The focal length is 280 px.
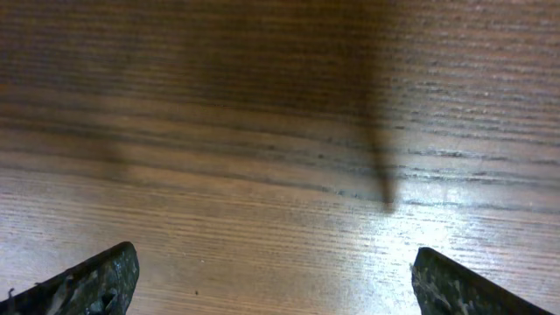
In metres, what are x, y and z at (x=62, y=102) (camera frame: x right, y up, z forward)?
(-0.082, 0.021, 0.108)

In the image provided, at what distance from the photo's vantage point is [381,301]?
129 mm

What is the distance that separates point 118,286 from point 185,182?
0.044 metres

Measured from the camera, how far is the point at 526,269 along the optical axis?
4.49 inches

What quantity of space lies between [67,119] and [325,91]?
99mm

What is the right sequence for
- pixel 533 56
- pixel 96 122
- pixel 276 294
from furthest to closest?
pixel 276 294 > pixel 96 122 > pixel 533 56

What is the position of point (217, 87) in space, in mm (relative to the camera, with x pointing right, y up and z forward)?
(-21, 24, 98)

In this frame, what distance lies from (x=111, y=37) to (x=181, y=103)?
0.031 m

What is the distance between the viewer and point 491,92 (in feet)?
0.294

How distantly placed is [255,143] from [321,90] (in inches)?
1.20

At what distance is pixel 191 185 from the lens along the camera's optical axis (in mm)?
116

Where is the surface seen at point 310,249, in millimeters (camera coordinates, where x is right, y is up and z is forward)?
(14, -40, 122)

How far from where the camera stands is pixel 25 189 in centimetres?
12.7

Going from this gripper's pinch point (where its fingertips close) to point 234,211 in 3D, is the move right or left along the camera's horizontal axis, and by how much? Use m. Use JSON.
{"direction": "left", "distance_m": 0.018}

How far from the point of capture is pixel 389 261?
0.119m

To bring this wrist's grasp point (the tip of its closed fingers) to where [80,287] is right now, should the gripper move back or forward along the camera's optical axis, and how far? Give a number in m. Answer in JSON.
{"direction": "back", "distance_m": 0.027}

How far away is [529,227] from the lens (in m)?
0.107

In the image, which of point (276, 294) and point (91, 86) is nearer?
point (91, 86)

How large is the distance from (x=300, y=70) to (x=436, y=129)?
5.0 centimetres

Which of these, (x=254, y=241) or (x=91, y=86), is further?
(x=254, y=241)

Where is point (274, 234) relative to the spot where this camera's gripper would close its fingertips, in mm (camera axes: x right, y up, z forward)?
(-1, 1, 26)

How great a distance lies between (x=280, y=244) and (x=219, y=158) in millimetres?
46

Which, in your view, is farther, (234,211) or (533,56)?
(234,211)

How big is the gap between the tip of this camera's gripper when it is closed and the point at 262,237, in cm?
2.8

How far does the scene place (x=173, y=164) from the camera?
11.3cm

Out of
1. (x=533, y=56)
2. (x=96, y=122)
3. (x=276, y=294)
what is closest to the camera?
(x=533, y=56)

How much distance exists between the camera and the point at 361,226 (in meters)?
0.114
